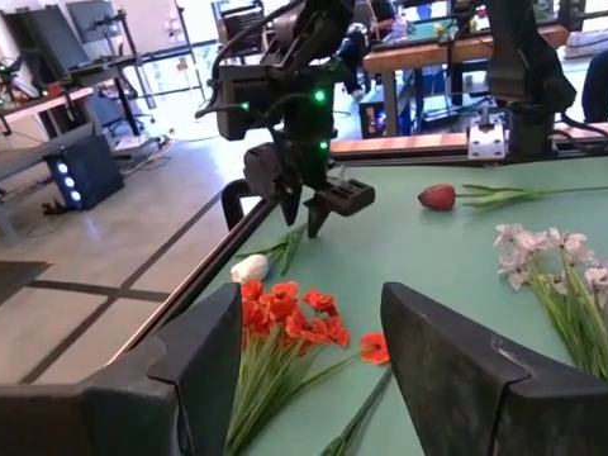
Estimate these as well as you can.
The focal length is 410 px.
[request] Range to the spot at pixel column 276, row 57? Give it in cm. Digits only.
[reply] 43.5
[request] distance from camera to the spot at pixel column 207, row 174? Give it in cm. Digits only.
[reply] 341.2
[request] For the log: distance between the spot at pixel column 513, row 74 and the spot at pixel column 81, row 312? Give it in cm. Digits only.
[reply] 207.0
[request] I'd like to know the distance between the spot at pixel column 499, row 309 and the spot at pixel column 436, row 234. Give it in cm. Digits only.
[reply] 14.1
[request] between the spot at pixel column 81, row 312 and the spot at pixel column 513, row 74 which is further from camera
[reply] spot at pixel column 81, row 312
